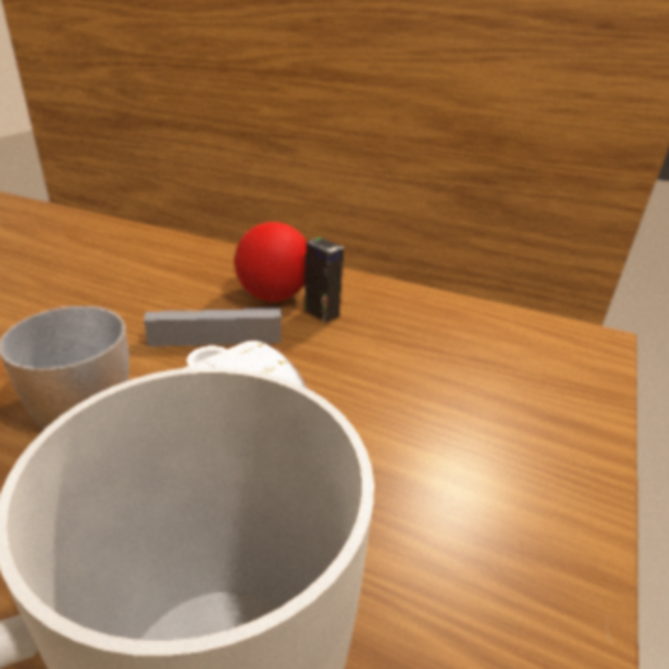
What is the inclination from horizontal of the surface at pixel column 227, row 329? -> approximately 90°
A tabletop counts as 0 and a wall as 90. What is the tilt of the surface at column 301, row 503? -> approximately 88°
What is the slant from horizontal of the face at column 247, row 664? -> approximately 90°
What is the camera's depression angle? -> approximately 32°
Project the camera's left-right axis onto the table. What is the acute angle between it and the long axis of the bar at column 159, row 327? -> approximately 7°
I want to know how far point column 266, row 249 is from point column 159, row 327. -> approximately 10.4 centimetres
